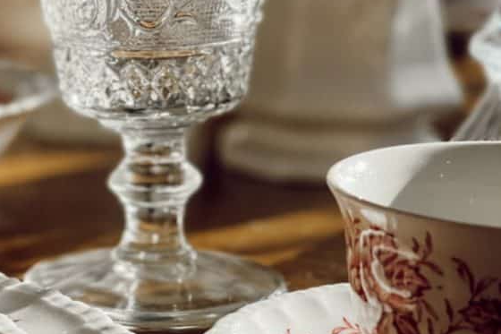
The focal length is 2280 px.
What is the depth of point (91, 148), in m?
0.800
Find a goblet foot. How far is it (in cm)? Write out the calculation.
Location: (158, 287)
Endpoints: (25, 278), (283, 289)
Span in the image = sqrt((283 - 25)^2 + (289 - 278)^2) = 258 px
Actual span ≈ 7.1 cm
Distance from the camera = focal length * actual span / span in the image = 2280 * 7.1 / 258 = 62.7 cm
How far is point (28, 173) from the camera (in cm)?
76.2
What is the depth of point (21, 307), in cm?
53.6
